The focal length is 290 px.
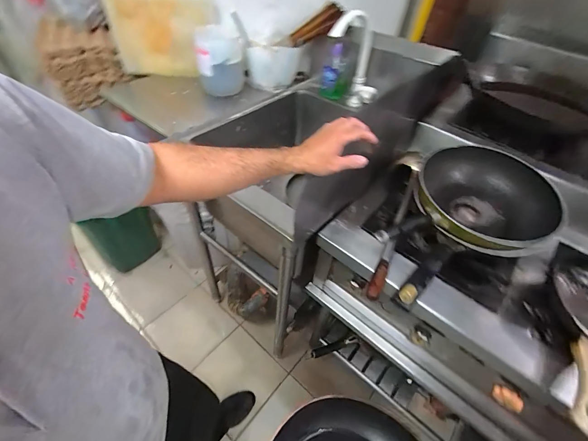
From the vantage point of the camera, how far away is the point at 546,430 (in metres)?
0.570

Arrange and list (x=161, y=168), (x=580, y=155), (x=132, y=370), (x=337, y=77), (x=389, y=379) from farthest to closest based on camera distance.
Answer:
(x=389, y=379), (x=337, y=77), (x=580, y=155), (x=161, y=168), (x=132, y=370)

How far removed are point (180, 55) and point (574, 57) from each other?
127.3 centimetres

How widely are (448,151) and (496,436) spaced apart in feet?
2.106

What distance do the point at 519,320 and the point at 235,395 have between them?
105.5cm

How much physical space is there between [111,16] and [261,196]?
2.902ft

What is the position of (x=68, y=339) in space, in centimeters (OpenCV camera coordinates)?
(-16.5, 8.7, 21.1)

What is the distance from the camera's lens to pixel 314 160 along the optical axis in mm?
451

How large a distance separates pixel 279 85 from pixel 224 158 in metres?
0.811

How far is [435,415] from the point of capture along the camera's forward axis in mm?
1172

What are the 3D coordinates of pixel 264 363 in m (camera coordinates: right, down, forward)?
(-0.128, 0.628, 1.263)

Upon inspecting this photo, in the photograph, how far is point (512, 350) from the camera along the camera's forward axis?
511 millimetres

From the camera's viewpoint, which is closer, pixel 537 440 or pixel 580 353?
pixel 580 353

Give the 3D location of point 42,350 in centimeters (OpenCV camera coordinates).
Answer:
(-16.6, 8.5, 19.0)

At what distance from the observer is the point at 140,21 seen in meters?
0.967

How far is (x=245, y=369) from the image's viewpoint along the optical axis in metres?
1.253

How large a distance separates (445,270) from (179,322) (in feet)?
4.071

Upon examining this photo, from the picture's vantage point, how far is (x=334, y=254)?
65.5 cm

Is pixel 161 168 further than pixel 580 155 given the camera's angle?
No

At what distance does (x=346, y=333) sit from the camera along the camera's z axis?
3.845 ft

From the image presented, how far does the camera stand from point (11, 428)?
0.162m

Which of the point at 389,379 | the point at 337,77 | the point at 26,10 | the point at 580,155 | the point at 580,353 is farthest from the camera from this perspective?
the point at 26,10
